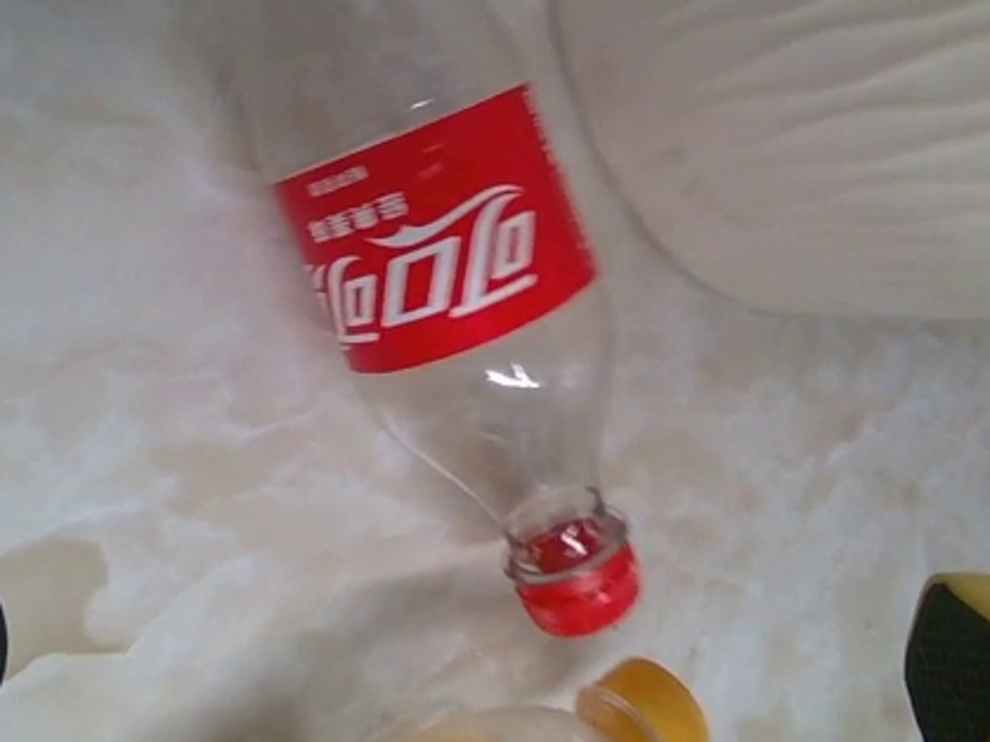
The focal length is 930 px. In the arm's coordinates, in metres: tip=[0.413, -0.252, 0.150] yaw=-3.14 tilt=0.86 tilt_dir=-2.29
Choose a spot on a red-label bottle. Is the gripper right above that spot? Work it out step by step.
Red-label bottle: pixel (428, 242)
Spot straight below the gripper: (83, 505)
Error right in the picture ≈ 0.046 m
Error up in the picture ≈ 0.053 m
Picture right, in the arm's axes = (cos(yaw), sin(yaw)) = (cos(-3.14), sin(-3.14)) = (-1.000, -0.002)
Picture up, in the arm's axes = (-sin(yaw), cos(yaw)) = (0.002, -1.000)
Move = error right × picture right + error up × picture up = 0.046 × (-1.000, -0.002) + 0.053 × (0.002, -1.000) = (-0.046, -0.053) m
Goal = tip + move = (0.413, -0.252) + (-0.046, -0.053) = (0.367, -0.305) m
Distance to move = √((-0.046)² + (-0.053)²) = 0.070 m
Lined up (within 0.02 m)? 0.070 ≥ 0.02, so no
